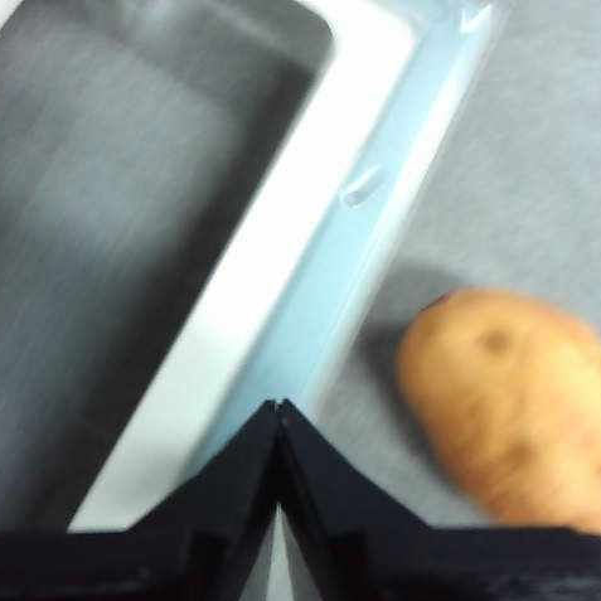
### Based on this wrist cam shot, is the potato left of where the TCP is now?
A) No B) Yes
A

### Along the gripper's forward direction, how far do the fingertips have left to the potato?
A) 4.8 centimeters B) 2.6 centimeters C) 8.8 centimeters
A

